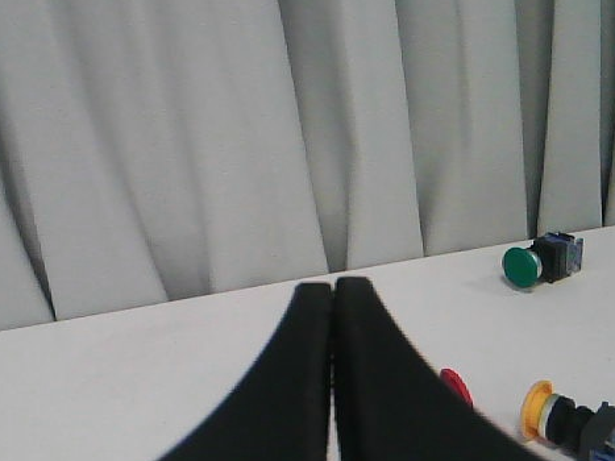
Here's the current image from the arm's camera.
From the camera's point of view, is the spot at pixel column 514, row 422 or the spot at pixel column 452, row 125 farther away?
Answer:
the spot at pixel column 452, row 125
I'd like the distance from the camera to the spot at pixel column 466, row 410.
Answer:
7.9 cm
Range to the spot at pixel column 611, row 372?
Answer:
47.2 cm
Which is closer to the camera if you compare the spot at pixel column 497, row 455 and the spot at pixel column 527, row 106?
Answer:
the spot at pixel column 497, row 455
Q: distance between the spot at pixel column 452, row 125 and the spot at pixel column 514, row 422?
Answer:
30.2 cm
